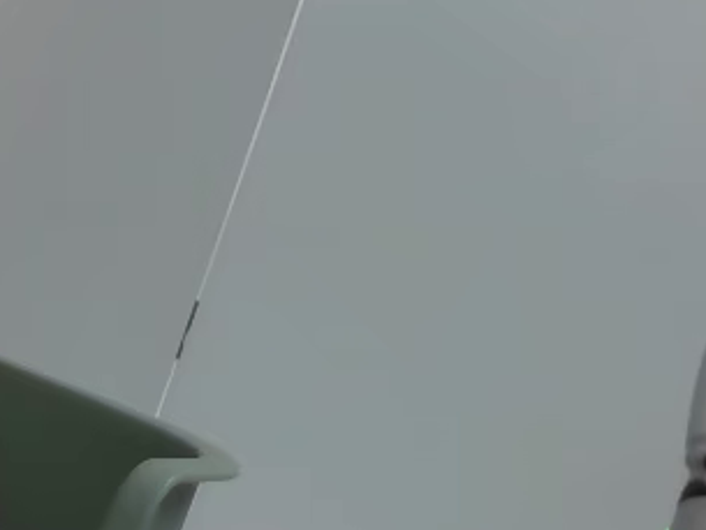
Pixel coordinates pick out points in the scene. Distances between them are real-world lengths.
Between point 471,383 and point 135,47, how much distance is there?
11.51 inches

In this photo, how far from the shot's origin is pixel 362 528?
34.79 inches

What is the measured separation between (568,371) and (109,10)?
1.137ft

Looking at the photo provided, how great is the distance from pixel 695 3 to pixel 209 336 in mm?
362

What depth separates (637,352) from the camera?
847 millimetres

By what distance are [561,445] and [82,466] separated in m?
0.542

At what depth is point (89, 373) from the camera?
32.21 inches

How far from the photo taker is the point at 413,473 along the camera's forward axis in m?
0.878

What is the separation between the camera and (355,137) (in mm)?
912

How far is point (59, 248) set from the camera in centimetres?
74.2

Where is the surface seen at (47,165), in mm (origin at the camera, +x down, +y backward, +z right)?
(-51, -708, -154)

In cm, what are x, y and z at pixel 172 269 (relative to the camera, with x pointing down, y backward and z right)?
(0.3, -87.9, -11.3)

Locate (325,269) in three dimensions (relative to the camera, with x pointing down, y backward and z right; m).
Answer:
(0.003, -0.909, -0.018)

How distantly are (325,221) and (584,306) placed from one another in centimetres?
17.4

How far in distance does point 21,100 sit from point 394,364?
1.046 feet

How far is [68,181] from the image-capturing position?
2.402 feet

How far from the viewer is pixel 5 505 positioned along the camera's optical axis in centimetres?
35.9

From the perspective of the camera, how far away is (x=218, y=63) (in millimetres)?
852
